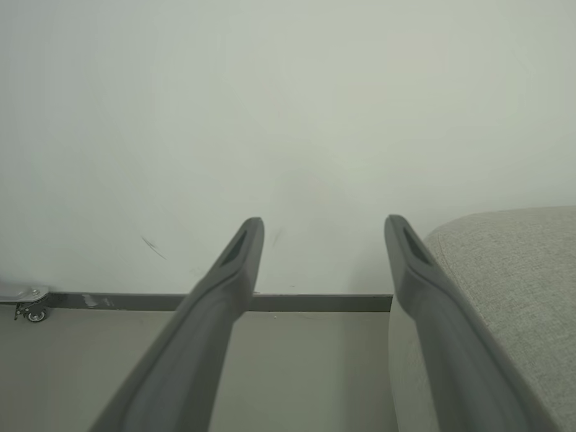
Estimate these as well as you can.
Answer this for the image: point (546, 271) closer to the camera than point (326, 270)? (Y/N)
Y

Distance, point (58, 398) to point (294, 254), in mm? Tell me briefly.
Just about 520 mm.

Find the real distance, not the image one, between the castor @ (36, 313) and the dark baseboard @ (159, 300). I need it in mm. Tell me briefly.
Approximately 299 mm.

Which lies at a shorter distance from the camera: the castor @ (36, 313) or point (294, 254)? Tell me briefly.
Looks like point (294, 254).

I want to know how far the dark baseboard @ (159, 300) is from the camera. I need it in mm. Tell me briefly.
744 mm or so.

